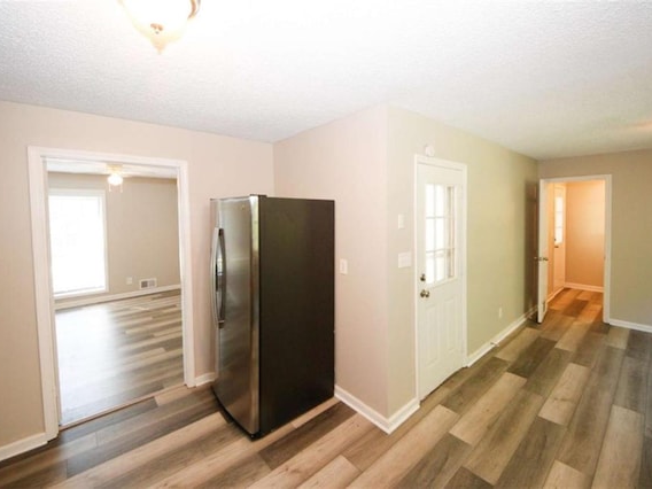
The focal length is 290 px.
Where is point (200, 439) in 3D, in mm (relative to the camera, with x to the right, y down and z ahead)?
(-943, 1455, 2147)

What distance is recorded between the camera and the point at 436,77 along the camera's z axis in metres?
1.79

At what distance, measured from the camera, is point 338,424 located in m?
2.32

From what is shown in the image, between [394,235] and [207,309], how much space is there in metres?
1.96

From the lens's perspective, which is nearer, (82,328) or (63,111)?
(63,111)

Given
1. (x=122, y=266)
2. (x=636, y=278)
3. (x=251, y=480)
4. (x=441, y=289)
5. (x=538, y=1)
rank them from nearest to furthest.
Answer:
(x=538, y=1)
(x=251, y=480)
(x=441, y=289)
(x=636, y=278)
(x=122, y=266)

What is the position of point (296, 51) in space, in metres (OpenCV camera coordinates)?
(-0.15, -0.97, 1.46)

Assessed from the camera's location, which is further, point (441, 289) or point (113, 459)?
point (441, 289)

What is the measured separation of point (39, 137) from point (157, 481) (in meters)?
2.48

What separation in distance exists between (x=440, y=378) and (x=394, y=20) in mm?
2846

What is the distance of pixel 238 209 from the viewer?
7.19 feet

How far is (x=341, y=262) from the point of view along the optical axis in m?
2.57

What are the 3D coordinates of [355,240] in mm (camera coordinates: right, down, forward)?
(239, -34, 2425)

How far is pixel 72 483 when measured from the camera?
176cm

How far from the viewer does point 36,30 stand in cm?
123

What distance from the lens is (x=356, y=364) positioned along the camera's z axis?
2.49 metres

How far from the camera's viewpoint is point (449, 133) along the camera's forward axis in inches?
109

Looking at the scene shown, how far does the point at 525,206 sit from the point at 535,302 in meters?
1.60

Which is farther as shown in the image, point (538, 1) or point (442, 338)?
point (442, 338)

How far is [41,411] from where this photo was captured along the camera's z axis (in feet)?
6.76

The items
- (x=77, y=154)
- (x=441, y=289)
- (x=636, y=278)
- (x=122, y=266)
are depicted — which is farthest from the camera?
(x=122, y=266)

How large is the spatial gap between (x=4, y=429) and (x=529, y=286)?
19.9 ft

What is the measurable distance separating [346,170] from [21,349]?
274 centimetres
